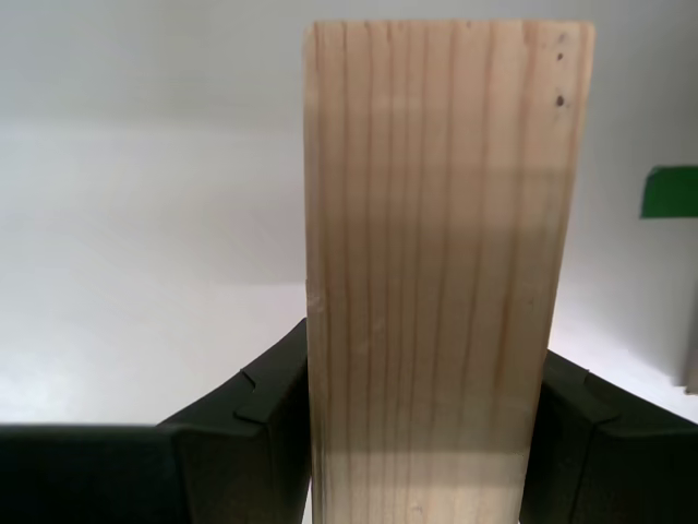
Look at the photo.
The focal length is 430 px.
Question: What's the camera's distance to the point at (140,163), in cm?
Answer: 20.5 centimeters

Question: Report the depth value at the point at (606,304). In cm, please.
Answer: 22.0 centimeters

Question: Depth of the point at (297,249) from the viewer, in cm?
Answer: 21.3 centimeters

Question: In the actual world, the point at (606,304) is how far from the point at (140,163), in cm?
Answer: 24.5 centimeters

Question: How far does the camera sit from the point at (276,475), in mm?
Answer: 65 millimeters

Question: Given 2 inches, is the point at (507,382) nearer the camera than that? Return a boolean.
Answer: False

